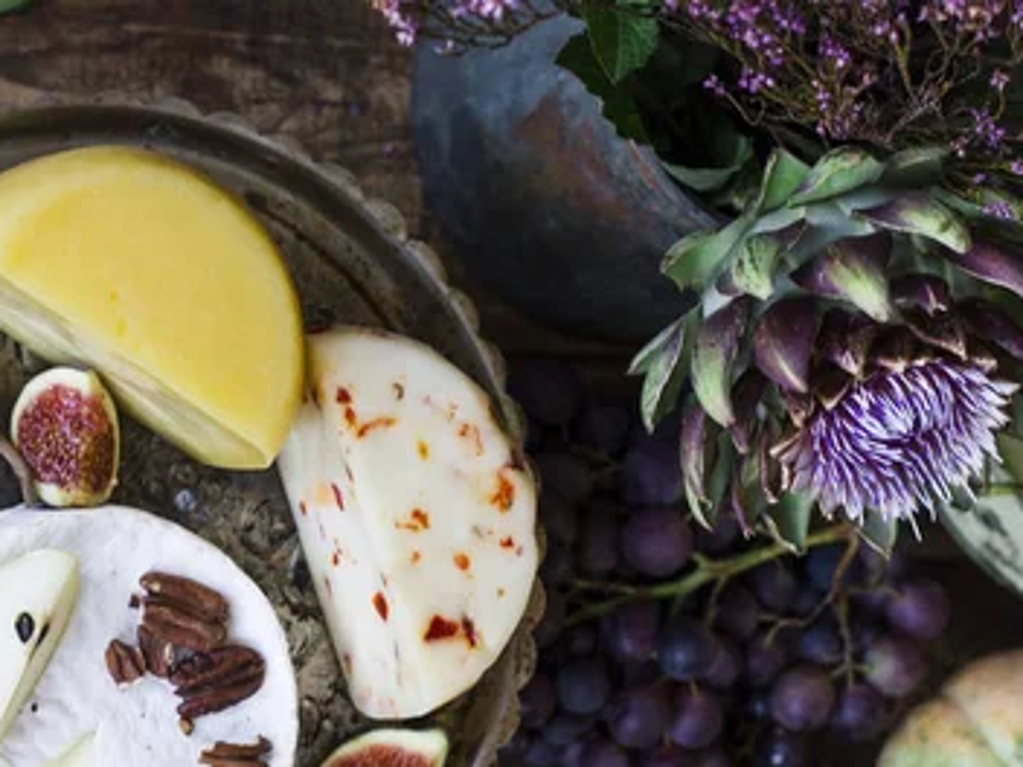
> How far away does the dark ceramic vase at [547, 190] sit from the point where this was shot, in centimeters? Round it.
That's 87 cm.
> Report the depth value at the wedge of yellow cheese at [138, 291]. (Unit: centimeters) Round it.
About 83 cm from the camera.
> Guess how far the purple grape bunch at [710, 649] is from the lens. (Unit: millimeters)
The depth is 953 mm.
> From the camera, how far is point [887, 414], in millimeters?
I'd estimate 761 mm.
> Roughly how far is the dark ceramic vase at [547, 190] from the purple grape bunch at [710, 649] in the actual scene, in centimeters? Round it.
Looks like 20 cm.
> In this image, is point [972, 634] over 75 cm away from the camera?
yes
